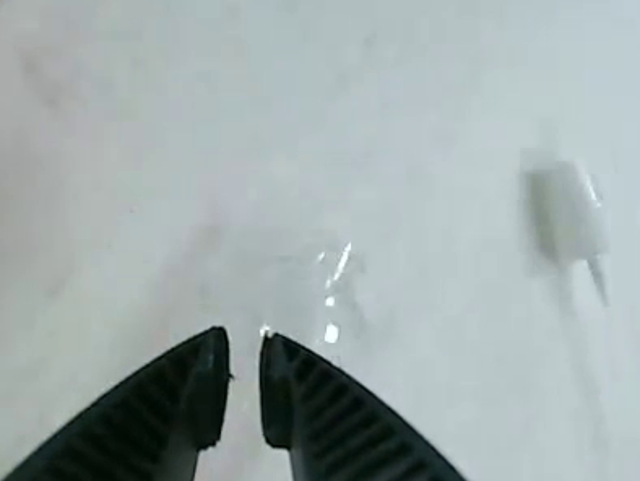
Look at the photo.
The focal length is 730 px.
Prompt: Out of the surface at (179, 10) and the surface at (179, 433), which one is the farther away? Tell me briefly.
Response: The surface at (179, 10) lies farther out.

Prompt: The surface at (402, 216) is further than the surface at (125, 358) by how much? Tell me briefly.
Response: 0.056 meters farther.

Prompt: The surface at (125, 358) and the surface at (402, 216): distance? Tell me briefly.
Response: About 0.108 meters, straight-line.

Prompt: The surface at (106, 91) vs the surface at (109, 410), which is nearer the lens? Tell me briefly.
Response: I'd say the surface at (109, 410).

Prompt: Is the surface at (489, 203) in excess of 0.5 meters from the lens?
Response: No

